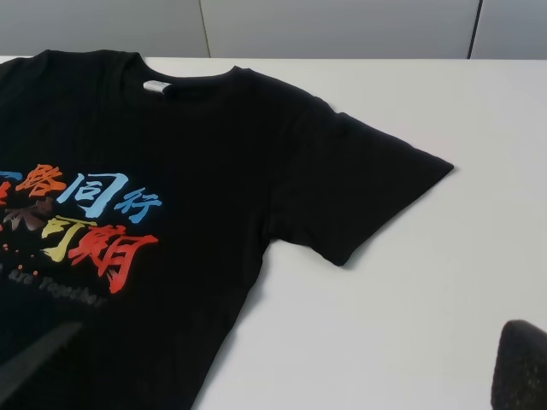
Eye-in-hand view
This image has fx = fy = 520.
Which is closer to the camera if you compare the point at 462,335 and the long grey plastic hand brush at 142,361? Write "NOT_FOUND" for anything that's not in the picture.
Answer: NOT_FOUND
How far from the camera would you say the shirt at 342,196 is (inches)? Leave out the unit. Write "NOT_FOUND" for anything that's not in the picture.
Answer: 19
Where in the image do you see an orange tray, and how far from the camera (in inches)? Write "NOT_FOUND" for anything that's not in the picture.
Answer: NOT_FOUND
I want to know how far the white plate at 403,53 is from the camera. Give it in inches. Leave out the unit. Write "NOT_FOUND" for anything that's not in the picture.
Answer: NOT_FOUND
